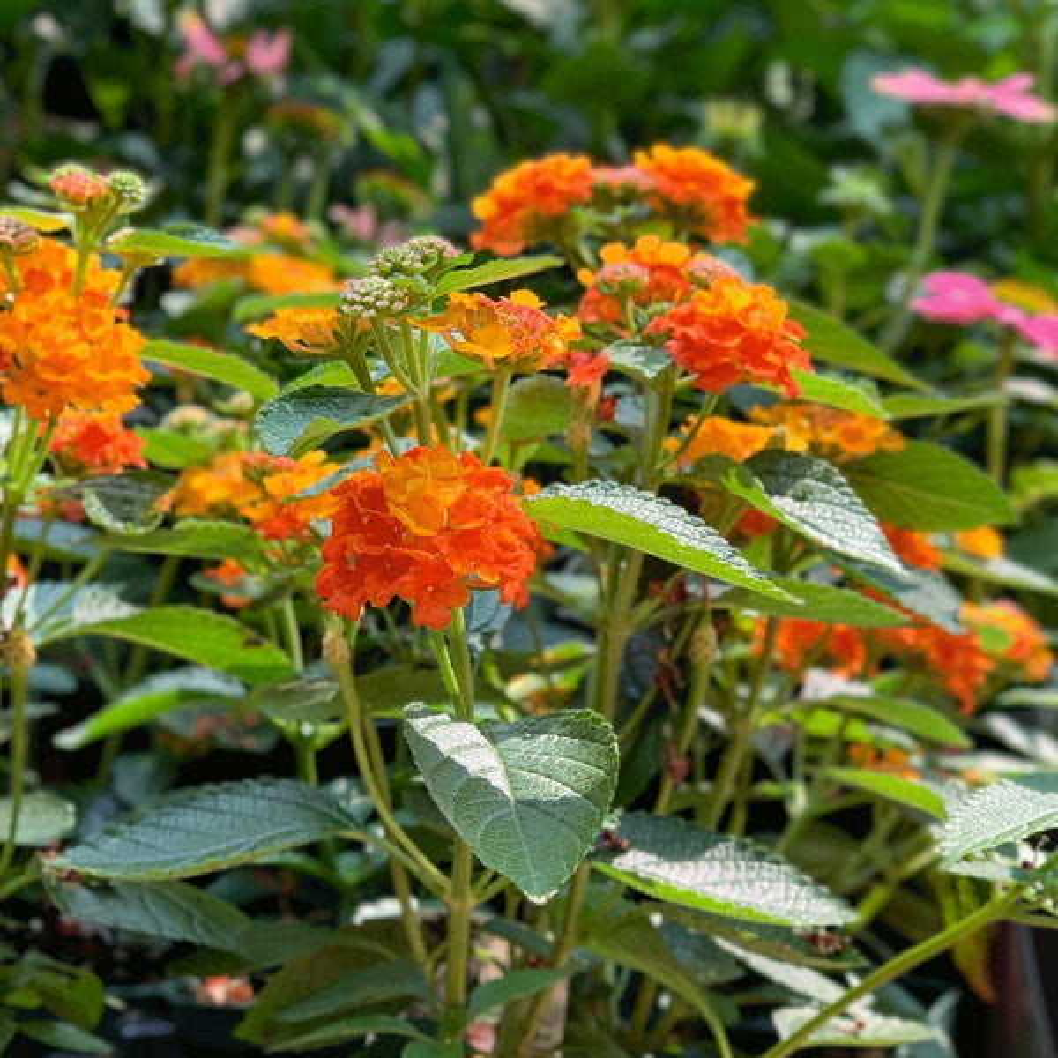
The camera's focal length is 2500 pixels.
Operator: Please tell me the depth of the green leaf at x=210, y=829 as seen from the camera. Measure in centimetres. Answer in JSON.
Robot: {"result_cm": 45.4}
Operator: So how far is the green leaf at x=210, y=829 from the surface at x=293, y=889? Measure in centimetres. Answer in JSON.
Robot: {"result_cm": 14.4}
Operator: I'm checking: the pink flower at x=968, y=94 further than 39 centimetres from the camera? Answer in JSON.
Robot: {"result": true}
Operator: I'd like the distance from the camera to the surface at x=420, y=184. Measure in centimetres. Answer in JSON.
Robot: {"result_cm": 89.7}
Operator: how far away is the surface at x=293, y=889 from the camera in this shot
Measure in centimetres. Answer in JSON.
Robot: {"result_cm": 59.5}
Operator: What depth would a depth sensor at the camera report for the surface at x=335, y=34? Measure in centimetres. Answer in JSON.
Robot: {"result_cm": 99.9}
